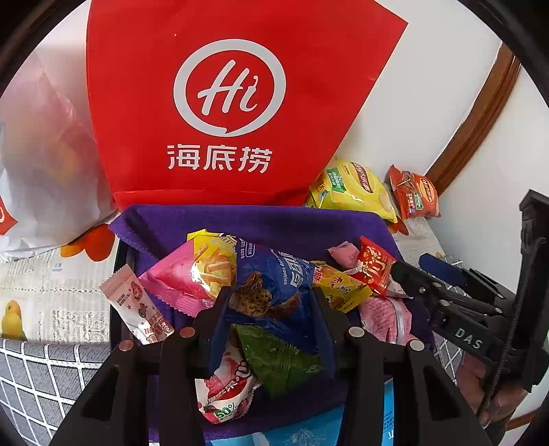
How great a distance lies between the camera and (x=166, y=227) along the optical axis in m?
0.193

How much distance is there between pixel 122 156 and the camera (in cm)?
14.0

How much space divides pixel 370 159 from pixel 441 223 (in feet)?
1.084

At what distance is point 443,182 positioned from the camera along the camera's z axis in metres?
0.432

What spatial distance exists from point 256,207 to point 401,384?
0.204 m

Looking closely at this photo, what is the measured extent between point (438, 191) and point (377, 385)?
0.639 m

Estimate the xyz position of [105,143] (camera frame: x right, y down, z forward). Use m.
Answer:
(-0.138, -0.080, 0.122)

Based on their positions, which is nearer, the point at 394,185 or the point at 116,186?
the point at 116,186

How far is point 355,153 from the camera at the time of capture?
354 millimetres

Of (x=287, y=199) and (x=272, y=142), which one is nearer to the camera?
(x=272, y=142)

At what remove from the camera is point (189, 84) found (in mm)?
112

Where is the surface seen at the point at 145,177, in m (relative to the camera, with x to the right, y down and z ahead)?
(-0.118, -0.057, 0.168)

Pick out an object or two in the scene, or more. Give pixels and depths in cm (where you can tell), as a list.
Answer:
- green packet (274, 356): 13.0 cm
- white plastic bag (41, 171)
- strawberry packet (226, 395): 11.3 cm
- blue cookie packet (274, 274): 11.4 cm

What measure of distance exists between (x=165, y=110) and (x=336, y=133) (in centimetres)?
15.0

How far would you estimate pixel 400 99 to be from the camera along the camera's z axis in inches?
10.32

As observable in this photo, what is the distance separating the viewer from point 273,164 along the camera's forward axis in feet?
0.634

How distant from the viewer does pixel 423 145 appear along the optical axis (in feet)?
1.212

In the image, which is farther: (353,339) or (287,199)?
(287,199)
